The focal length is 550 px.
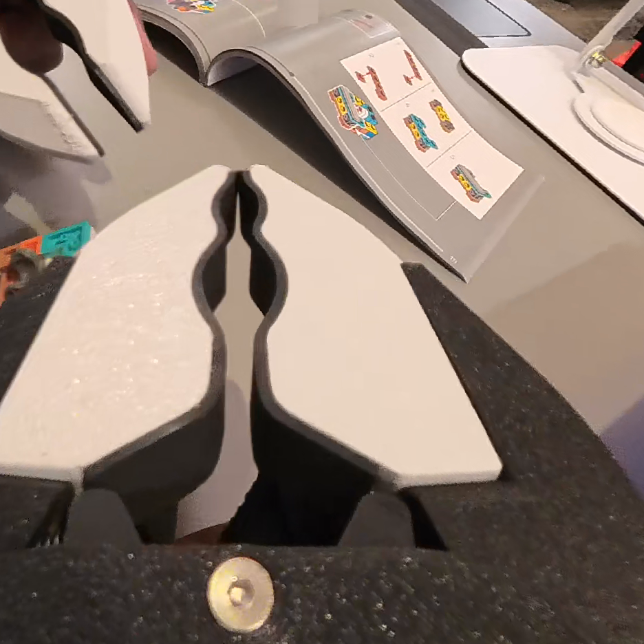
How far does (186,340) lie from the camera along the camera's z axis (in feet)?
0.27

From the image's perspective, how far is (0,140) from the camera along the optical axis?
213 millimetres

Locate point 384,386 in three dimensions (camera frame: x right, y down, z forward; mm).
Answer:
(8, 7, 80)

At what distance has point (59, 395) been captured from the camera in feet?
0.23

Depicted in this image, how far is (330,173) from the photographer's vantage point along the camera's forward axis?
28.2cm

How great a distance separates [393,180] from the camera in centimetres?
28.0

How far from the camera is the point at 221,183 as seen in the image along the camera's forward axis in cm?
11.3

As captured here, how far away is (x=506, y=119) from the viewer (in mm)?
384

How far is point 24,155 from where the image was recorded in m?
0.21

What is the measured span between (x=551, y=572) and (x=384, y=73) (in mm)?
296

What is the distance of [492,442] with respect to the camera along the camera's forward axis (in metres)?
0.08

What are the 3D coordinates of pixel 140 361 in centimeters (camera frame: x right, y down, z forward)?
(-2.6, 0.5, 7.7)

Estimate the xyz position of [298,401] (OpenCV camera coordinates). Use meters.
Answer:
(-0.004, 0.009, 0.076)
